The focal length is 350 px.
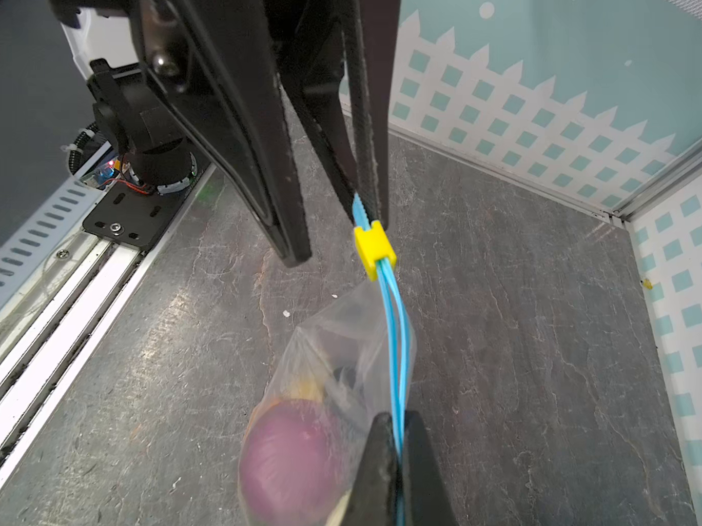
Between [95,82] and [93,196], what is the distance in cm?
15.2

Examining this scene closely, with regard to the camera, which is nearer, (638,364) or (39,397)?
(39,397)

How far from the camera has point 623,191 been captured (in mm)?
632

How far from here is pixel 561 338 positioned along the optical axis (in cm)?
46.7

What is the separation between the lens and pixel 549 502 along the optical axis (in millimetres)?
372

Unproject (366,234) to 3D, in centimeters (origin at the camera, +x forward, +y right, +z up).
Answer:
(11.0, 0.6, 0.9)

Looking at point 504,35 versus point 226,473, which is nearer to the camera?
point 226,473

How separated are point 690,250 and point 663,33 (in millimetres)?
332

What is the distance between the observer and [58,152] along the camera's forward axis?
453mm

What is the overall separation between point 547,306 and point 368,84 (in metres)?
0.499

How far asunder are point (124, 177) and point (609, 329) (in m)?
0.685

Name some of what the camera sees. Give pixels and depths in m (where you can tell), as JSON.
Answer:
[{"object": "yellow slider", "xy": [373, 250], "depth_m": 0.108}, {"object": "blue zipper", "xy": [395, 319]}]

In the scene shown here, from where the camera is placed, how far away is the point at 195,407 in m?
0.362

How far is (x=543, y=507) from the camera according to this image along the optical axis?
14.55 inches

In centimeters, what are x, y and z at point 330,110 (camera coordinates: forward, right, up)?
(13.6, -0.7, 5.7)

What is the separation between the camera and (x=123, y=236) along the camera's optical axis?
0.414 metres

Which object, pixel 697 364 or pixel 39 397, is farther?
pixel 697 364

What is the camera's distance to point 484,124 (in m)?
0.606
